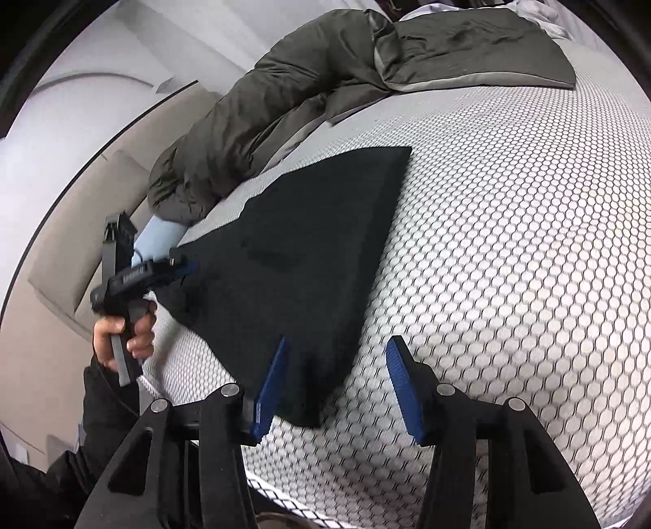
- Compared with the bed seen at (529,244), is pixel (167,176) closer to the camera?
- no
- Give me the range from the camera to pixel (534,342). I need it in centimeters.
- approx. 10.5 centimeters
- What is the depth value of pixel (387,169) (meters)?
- approx. 0.245 meters
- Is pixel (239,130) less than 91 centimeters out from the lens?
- yes
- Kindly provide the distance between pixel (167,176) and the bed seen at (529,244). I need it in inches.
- approx. 40.6 inches
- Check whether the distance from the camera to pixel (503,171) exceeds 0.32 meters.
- no
